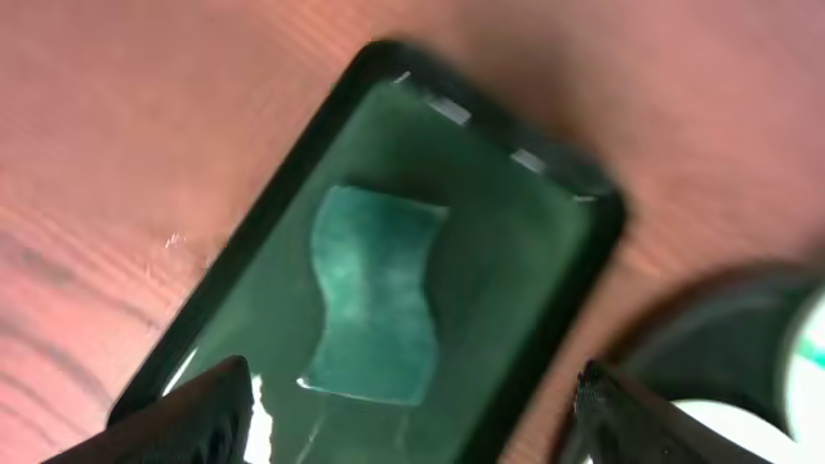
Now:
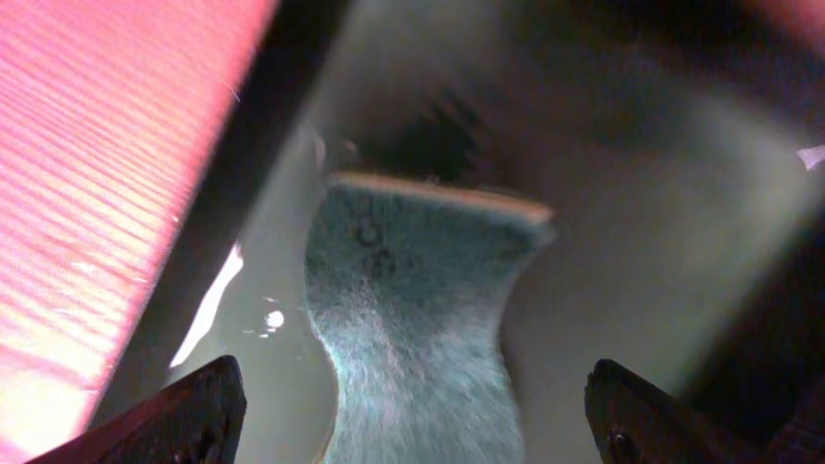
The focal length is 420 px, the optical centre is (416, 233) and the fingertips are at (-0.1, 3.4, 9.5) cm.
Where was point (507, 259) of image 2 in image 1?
[422, 228]
